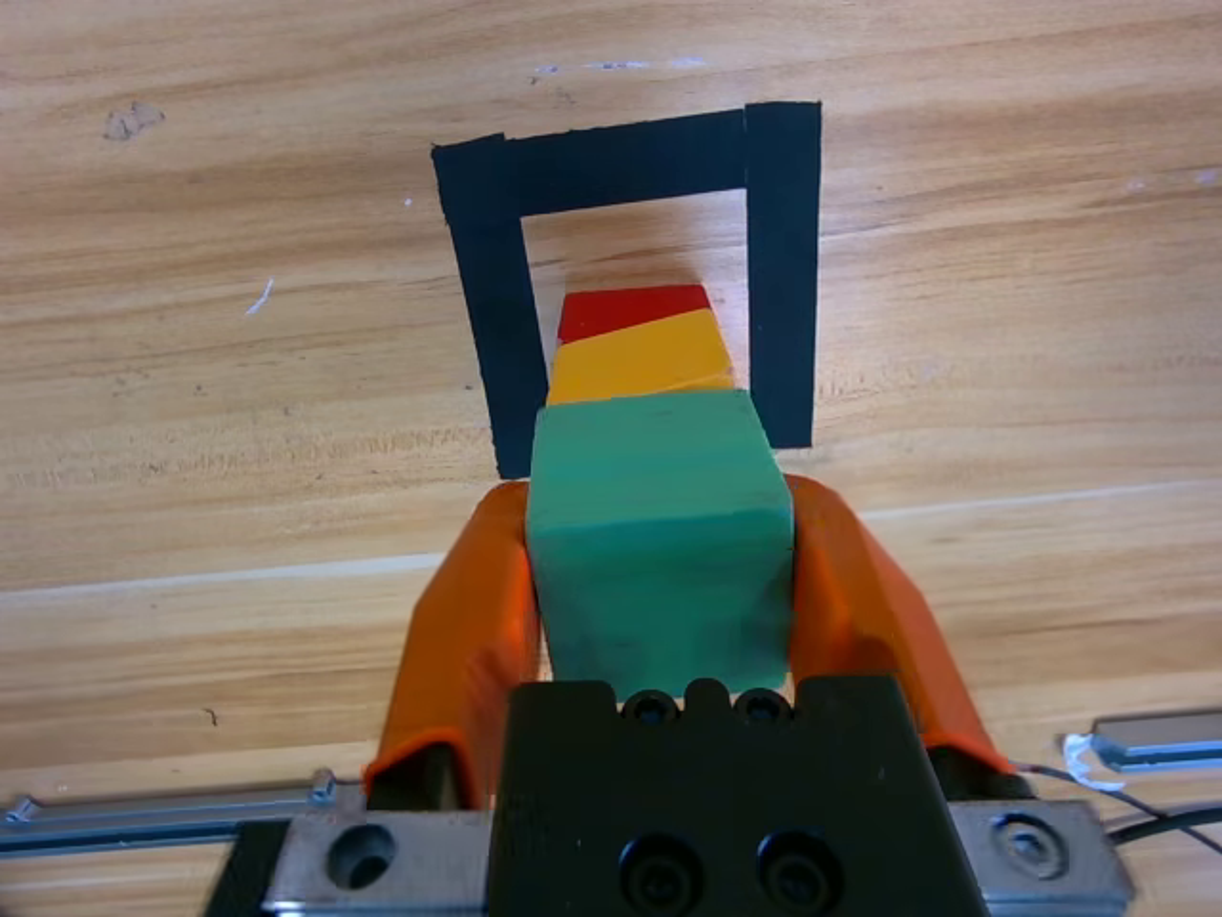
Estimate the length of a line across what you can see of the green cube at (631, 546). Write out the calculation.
Real span ≈ 3.9 cm
Edge pixels: (530, 553), (793, 536)
Span in the image = sqrt((793 - 530)^2 + (553 - 536)^2) = 264 px
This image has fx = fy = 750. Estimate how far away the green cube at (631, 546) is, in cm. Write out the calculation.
Depth = focal length * real span / span in the image = 750 * 3.9 / 264 = 11.1 cm
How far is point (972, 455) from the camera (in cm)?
24.6
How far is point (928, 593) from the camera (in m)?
0.27
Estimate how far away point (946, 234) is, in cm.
21.0
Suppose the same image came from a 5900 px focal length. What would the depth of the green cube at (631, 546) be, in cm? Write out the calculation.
Depth = focal length * real span / span in the image = 5900 * 3.9 / 264 = 87.2 cm
